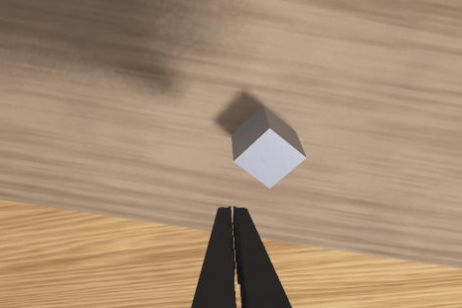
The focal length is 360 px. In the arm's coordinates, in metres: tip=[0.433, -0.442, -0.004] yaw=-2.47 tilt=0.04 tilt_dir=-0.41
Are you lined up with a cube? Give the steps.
Cube: at (266, 147)
Spot straight below the gripper: (226, 130)
Offset right in the picture ≈ 0.017 m
Offset up in the picture ≈ 0.006 m (measured parallel to the ground, though from here the point appears below the landing spot)
Picture right, in the arm's axes = (cos(yaw), sin(yaw)) = (cos(-2.47), sin(-2.47)) = (-0.783, -0.622)
Picture up, in the arm's axes = (-sin(yaw), cos(yaw)) = (0.622, -0.783)
Move = offset right × picture right + offset up × picture up = 0.017 × (-0.783, -0.622) + 0.006 × (0.622, -0.783) = (-0.010, -0.015) m
New position = tip + move = (0.433, -0.442) + (-0.010, -0.015) = (0.423, -0.457) m
Length of the move = √((-0.010)² + (-0.015)²) = 0.018 m
Lined up (within 0.02 m)? 0.018 < 0.02, so yes
